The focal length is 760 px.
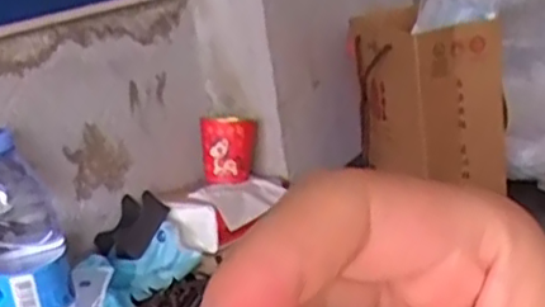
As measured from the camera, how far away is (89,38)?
2.590 ft

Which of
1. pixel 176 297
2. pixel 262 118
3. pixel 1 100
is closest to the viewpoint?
pixel 176 297

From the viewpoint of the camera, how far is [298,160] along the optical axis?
37.65 inches

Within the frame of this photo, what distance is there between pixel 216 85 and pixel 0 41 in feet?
1.022

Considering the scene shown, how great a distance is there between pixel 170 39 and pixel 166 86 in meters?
0.055

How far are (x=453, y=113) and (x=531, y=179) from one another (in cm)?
17.6

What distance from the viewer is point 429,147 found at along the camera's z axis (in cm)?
78.8

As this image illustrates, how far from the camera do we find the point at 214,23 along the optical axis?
0.930 meters

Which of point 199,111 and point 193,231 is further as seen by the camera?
point 199,111

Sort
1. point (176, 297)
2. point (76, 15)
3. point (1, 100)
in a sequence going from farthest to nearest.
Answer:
point (76, 15), point (1, 100), point (176, 297)

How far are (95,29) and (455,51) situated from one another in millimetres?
370

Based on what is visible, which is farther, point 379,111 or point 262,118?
point 262,118

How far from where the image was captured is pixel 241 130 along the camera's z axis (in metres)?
0.885

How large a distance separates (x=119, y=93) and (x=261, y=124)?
18.5 cm

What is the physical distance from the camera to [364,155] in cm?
86.5

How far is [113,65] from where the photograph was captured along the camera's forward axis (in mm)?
820

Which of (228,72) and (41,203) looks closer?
(41,203)

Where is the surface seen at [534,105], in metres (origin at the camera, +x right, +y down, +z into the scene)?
(0.348, -0.063, 0.999)

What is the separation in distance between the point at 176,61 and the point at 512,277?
31.70 inches

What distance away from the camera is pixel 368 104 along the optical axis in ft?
2.805

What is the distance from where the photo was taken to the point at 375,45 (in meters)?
0.827

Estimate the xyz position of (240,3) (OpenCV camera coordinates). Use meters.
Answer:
(-0.038, -0.178, 0.904)

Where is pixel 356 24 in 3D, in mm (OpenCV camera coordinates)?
(96, -146, 861)
